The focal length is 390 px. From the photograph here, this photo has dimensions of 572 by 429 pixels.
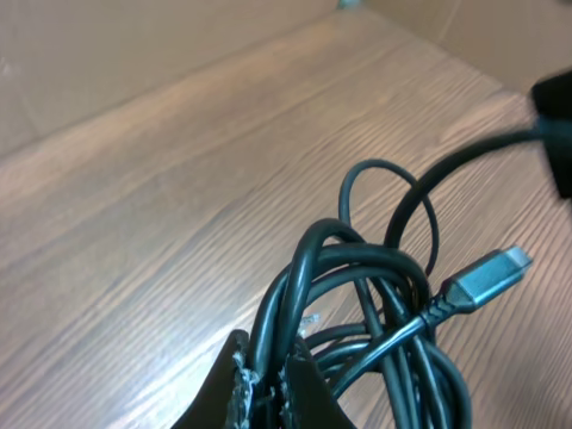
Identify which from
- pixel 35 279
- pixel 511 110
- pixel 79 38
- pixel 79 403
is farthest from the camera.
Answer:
pixel 511 110

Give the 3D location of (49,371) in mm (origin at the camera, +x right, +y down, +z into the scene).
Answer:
(-231, 153, 367)

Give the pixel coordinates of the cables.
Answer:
(368, 299)

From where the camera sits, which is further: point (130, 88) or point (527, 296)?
point (130, 88)

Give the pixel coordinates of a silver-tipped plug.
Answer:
(487,277)

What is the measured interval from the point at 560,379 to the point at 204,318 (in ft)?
1.317

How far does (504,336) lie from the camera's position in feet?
1.503

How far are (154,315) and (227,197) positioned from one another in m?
0.180

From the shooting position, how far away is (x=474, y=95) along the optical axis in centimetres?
73.7

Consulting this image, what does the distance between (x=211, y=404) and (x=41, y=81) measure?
1.836 feet

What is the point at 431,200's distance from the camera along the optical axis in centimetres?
56.6

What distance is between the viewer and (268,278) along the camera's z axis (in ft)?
1.502

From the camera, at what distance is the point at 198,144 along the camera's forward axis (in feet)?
1.856

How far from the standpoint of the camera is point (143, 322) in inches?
16.04

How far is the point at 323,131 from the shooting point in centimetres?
62.0

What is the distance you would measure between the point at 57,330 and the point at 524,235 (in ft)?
1.973

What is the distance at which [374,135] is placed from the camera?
0.632 meters

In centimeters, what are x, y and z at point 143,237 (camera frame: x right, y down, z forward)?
(-17.3, 2.8, 46.5)

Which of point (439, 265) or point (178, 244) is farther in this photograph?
point (439, 265)
